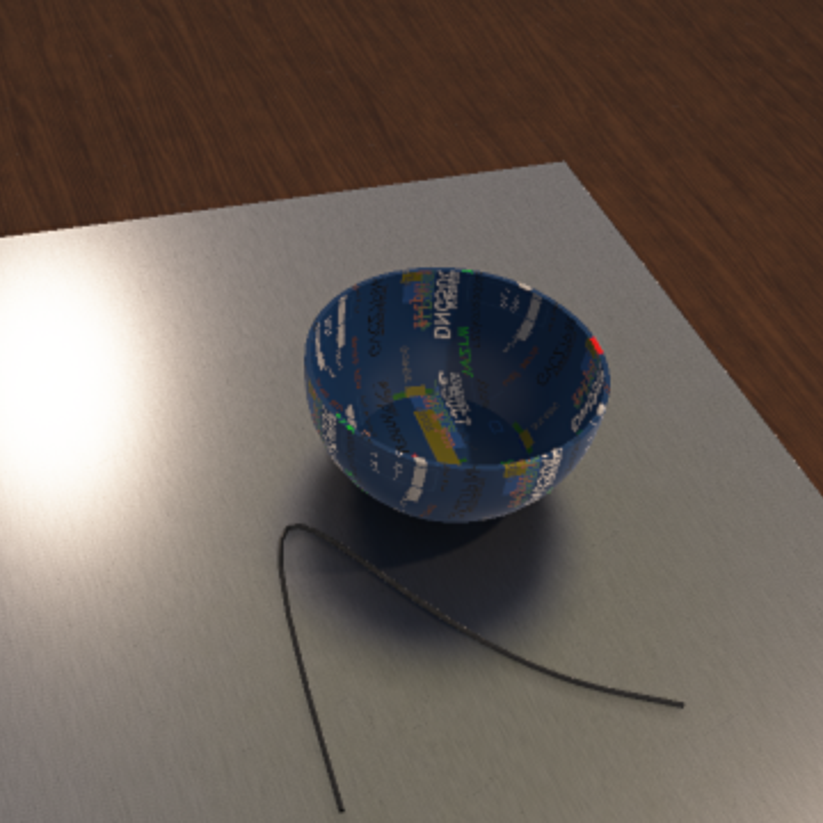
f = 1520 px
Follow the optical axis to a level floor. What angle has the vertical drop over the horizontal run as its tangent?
about 42°
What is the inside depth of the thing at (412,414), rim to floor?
about 8.9 centimetres
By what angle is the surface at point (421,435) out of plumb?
about 90°
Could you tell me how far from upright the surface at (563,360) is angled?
about 14°
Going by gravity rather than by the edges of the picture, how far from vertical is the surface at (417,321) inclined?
about 19°
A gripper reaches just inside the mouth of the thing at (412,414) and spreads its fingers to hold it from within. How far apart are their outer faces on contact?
about 20.1 centimetres
